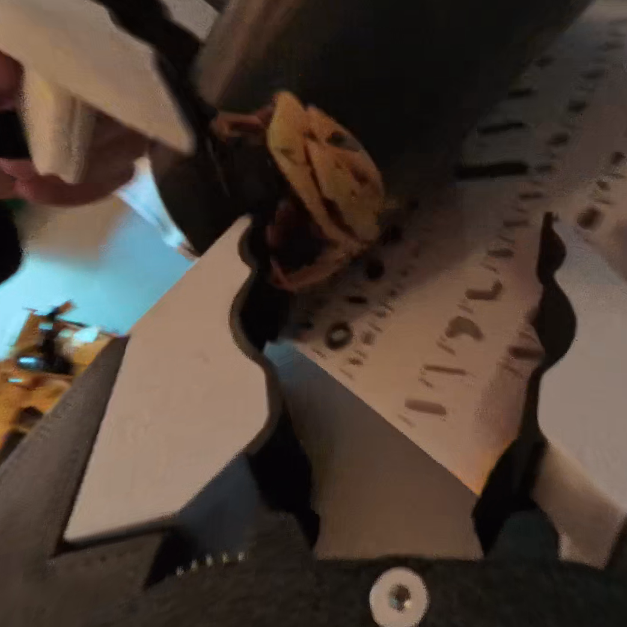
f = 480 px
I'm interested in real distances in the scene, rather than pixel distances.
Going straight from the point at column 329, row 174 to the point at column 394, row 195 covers 3 centimeters.
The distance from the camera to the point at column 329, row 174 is 12 centimeters.
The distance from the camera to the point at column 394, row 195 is 14 centimeters.
